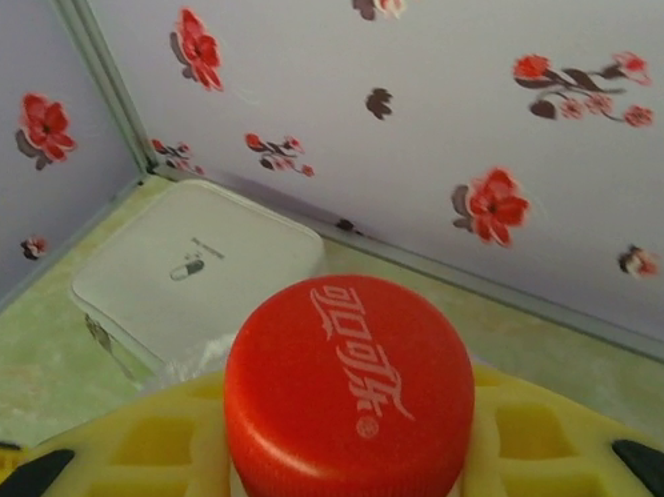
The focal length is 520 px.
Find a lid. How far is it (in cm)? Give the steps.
Position in the image: (348, 393)
Opposite edges: (224, 389), (474, 389)
Size in pixels = 474 - 224 = 250 px
True size ≈ 3.2 cm
Depth = focal length * true size / size in pixels = 520 * 3.2 / 250 = 6.7 cm
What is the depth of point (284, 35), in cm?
58.7
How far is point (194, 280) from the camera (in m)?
0.590
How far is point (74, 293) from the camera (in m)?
0.595
